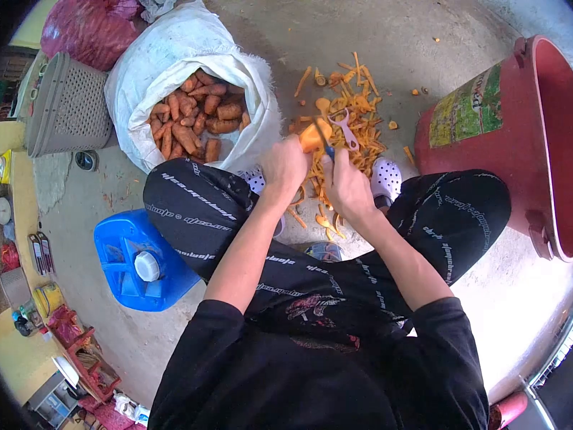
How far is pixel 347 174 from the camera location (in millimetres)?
323

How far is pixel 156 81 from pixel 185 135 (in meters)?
0.220

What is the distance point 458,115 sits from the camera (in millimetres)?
331

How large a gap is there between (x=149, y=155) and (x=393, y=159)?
0.772 m

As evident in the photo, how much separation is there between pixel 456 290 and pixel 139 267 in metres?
1.108

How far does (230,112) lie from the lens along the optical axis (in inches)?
23.80

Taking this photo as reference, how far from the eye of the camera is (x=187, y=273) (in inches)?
19.93

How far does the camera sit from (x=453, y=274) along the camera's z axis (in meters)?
0.277

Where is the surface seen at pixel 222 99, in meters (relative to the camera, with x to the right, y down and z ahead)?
(-0.217, -0.378, 0.636)

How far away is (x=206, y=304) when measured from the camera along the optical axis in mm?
272

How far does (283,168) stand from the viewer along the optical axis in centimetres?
34.6

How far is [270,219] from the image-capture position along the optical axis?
33.1cm

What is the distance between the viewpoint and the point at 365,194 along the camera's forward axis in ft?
1.078

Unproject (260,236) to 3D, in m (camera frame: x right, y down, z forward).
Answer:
(-0.038, 0.031, 0.321)

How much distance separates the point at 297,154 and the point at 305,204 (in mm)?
360

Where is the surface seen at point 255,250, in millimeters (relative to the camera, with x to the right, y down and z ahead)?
(-44, 51, 315)
